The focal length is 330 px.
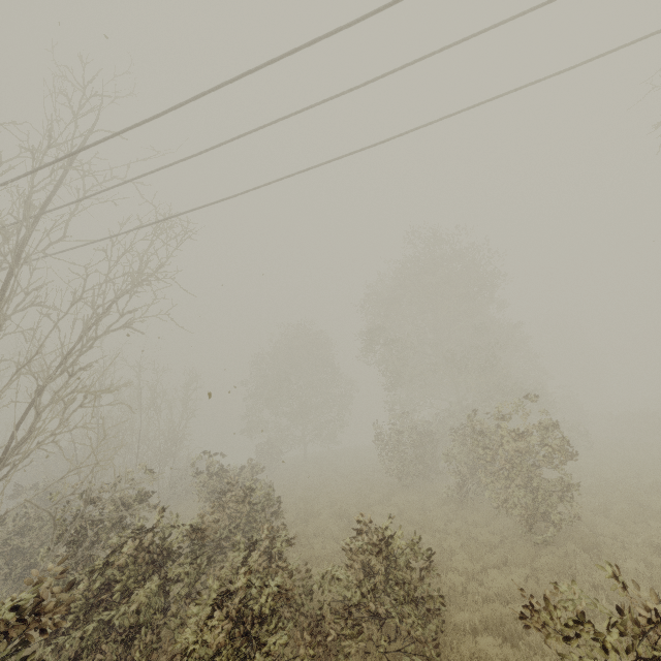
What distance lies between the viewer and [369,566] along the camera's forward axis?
252 inches

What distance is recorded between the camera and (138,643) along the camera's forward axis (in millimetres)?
5758

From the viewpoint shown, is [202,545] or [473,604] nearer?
[473,604]

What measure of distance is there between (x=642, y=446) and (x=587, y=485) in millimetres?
11457

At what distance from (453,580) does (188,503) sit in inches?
751

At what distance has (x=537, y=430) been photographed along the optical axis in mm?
9820

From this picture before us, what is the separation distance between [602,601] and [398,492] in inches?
464

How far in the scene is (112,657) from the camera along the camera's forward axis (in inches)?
226

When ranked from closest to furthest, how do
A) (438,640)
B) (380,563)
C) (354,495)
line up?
(380,563) < (438,640) < (354,495)

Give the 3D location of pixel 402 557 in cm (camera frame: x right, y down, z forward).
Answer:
(129, 407, 593)

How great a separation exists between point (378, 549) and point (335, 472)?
69.5ft

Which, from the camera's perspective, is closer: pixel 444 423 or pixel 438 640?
pixel 438 640

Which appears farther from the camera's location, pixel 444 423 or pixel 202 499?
pixel 444 423

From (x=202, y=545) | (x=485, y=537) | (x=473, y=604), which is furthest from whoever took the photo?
(x=485, y=537)

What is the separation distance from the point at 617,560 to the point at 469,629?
180 inches

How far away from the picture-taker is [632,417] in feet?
97.0

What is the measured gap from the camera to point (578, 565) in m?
8.12

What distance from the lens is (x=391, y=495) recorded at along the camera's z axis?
16281 mm

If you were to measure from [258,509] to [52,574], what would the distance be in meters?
4.76

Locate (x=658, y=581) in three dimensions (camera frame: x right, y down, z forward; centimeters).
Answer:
(715, 548, 720)

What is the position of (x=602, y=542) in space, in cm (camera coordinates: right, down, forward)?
(751, 586, 912)

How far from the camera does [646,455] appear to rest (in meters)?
18.5

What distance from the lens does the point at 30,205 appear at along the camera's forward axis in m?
9.56
